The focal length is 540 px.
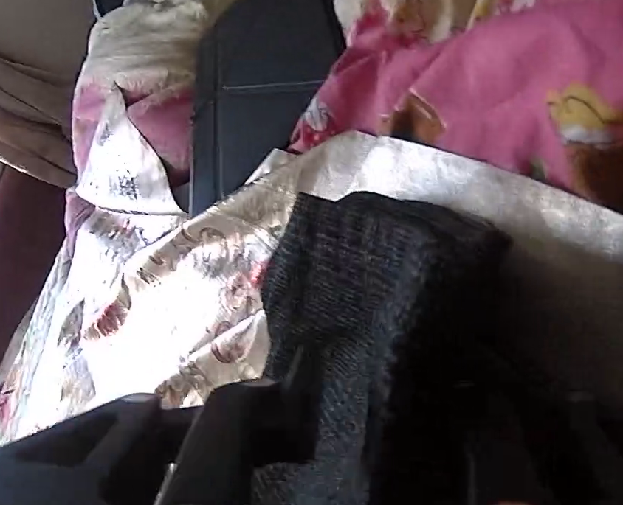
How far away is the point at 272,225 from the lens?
0.323 metres

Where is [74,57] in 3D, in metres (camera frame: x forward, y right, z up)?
(2.070, -1.014, 0.810)

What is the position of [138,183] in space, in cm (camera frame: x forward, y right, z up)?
(54.6, -18.0, 6.9)

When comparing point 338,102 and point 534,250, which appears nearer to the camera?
point 534,250

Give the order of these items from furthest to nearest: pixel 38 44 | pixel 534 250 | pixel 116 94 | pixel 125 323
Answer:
pixel 38 44 > pixel 116 94 > pixel 125 323 > pixel 534 250

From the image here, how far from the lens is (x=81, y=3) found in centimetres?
203.5

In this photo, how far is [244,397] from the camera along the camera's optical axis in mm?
91

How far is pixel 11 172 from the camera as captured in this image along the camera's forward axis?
2028 millimetres

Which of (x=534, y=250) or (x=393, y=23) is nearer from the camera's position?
(x=534, y=250)

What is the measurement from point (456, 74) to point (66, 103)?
2.211 meters

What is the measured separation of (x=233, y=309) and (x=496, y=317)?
0.668 feet

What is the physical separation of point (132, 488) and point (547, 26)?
13.7 cm

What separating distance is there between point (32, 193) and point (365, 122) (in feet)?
7.100

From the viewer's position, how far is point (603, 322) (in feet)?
0.358

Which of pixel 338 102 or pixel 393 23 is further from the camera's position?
pixel 338 102

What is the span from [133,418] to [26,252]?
2.324 meters

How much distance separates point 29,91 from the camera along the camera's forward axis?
1.958 meters

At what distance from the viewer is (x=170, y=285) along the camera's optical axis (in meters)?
0.426

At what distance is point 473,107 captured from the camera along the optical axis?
0.179 m

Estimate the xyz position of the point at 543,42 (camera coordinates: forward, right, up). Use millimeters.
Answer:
(127, 60, 55)

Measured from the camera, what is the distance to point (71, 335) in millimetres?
736

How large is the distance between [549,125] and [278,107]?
25.4 centimetres

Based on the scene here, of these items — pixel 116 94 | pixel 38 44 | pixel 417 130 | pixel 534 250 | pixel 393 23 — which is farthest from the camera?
pixel 38 44
